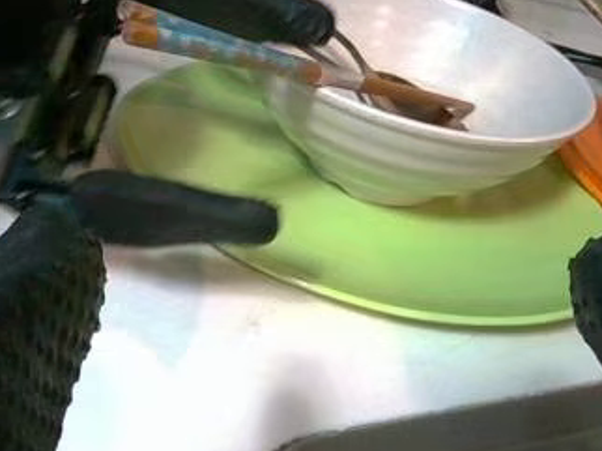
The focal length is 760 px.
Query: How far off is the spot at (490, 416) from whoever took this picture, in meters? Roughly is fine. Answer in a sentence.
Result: Seen from the camera, the spot at (490, 416) lies at a depth of 0.25 meters.
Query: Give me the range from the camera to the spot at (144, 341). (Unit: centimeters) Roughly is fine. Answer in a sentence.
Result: From where the picture was taken, the spot at (144, 341) is about 25 centimeters away.
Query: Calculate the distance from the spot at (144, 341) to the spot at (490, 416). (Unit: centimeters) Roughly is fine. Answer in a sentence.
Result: The real-world distance between the spot at (144, 341) and the spot at (490, 416) is approximately 12 centimeters.
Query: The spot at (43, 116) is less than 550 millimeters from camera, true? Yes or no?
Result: yes
